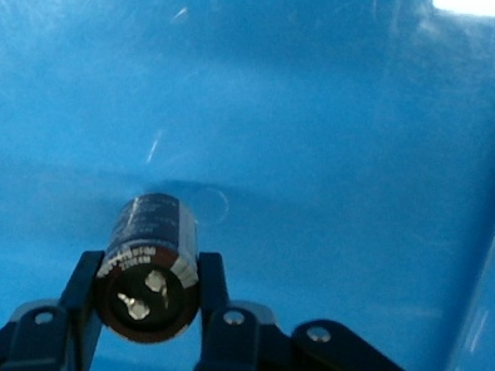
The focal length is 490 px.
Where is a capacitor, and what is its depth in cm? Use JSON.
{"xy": [147, 277], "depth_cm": 13.4}
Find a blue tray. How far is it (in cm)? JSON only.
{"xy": [292, 26], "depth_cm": 17.5}
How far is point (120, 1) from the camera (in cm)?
17.6
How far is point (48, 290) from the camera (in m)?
0.209
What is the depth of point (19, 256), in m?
0.205
